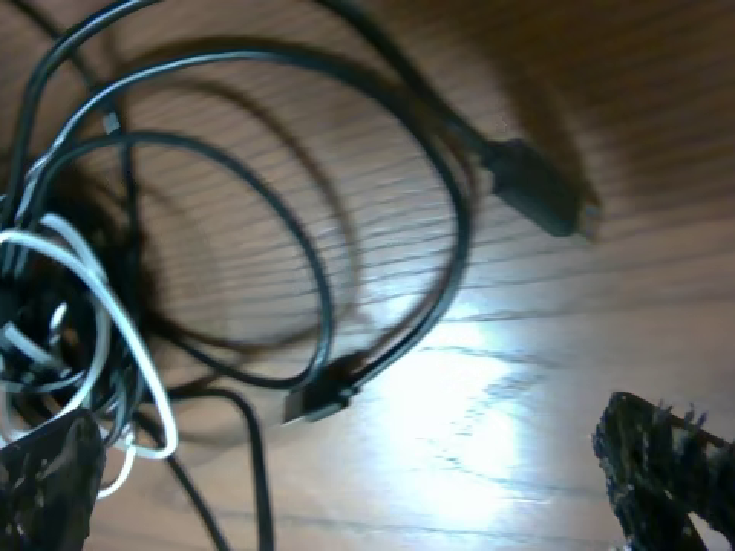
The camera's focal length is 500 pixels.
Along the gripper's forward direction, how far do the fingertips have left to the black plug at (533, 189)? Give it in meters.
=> 0.067
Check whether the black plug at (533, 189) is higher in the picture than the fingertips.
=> yes
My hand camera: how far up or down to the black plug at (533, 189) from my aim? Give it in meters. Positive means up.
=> 0.034
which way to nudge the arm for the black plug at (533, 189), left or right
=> right
